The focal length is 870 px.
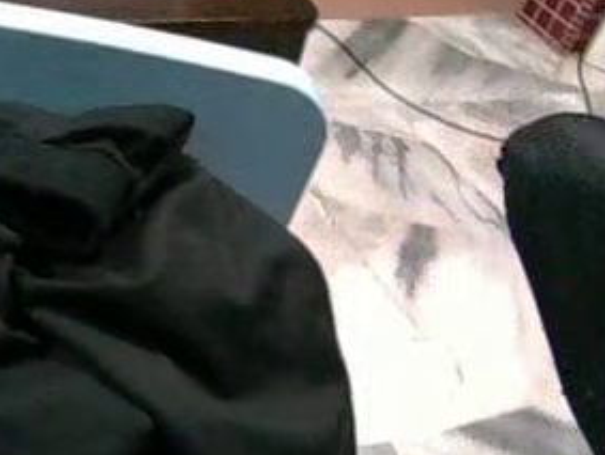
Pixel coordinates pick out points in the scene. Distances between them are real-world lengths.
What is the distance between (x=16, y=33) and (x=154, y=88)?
8.3 cm

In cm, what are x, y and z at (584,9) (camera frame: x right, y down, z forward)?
(58.4, -45.8, 187.4)

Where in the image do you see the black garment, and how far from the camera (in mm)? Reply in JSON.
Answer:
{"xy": [103, 336], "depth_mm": 317}

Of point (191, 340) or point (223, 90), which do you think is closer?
point (191, 340)

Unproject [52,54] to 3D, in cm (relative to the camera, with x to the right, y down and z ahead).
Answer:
(-13.8, -9.4, 45.8)

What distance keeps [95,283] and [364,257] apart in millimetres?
1030

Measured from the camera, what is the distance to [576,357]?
0.308 feet

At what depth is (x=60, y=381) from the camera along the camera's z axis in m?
0.296

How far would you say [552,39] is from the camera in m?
1.953

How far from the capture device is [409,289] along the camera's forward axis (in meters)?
1.315

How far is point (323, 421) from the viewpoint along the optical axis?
36.8cm

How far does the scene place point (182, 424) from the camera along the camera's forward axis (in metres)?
0.301

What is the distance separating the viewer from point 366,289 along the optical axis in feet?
4.241

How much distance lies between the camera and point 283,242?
41.5cm

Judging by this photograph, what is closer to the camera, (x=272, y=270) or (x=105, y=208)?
(x=105, y=208)
